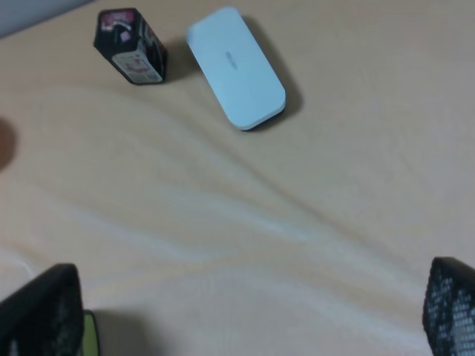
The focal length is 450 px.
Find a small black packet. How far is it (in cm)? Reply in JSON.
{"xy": [126, 41], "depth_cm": 43.0}
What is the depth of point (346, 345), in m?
0.390
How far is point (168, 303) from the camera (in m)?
0.431
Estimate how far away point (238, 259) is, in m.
0.428
